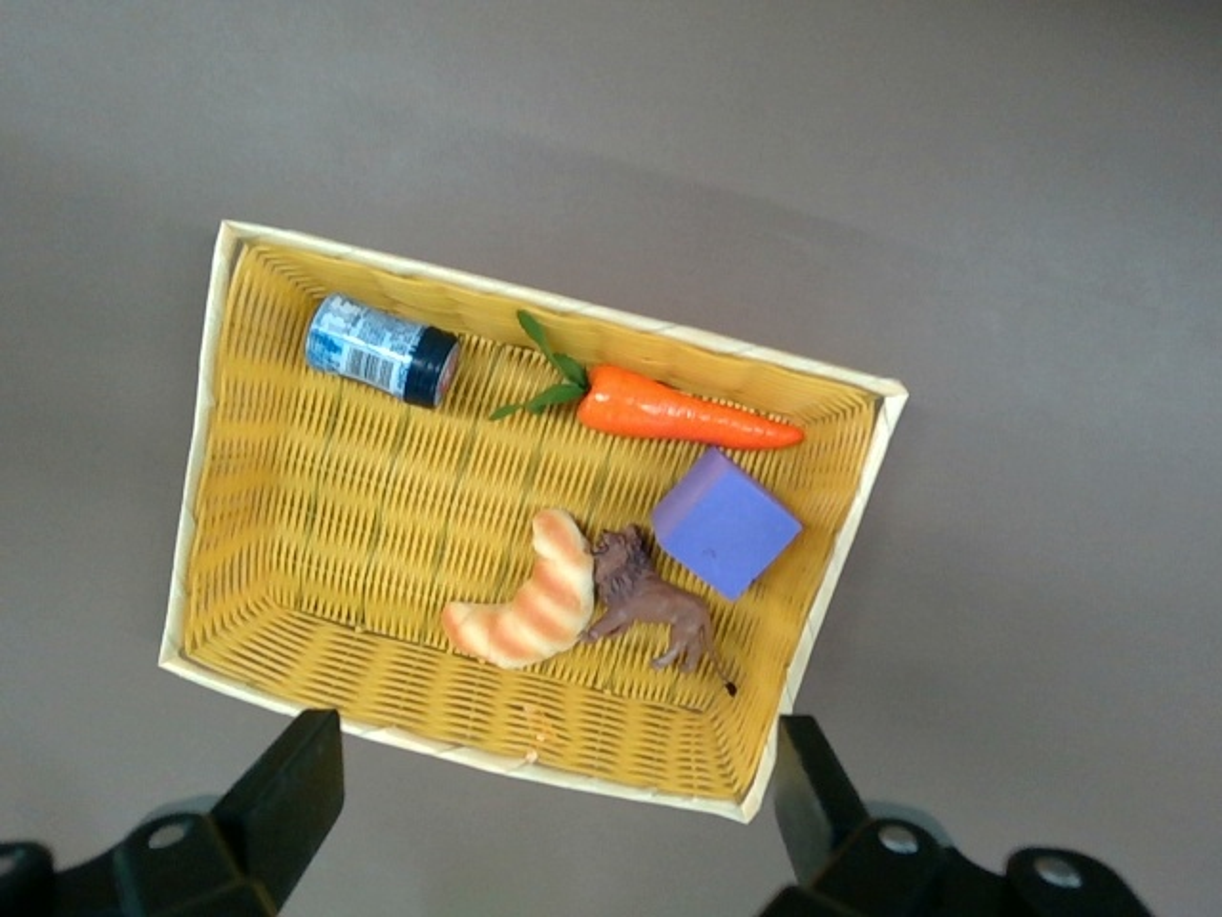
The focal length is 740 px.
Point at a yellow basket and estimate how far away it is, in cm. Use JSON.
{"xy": [346, 507], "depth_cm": 49.1}
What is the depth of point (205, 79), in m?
0.443
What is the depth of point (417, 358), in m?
0.423
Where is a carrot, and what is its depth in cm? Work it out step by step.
Location: (621, 402)
Edge pixels: (563, 378), (802, 437)
Span in the image = sqrt((802 - 563)**2 + (437 - 378)**2) = 246 px
Real span ~ 15.3 cm
Depth = focal length * real span / span in the image = 740 * 15.3 / 246 = 46.0 cm
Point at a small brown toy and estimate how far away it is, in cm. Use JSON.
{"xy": [634, 593], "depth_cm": 47.0}
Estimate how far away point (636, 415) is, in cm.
44.4
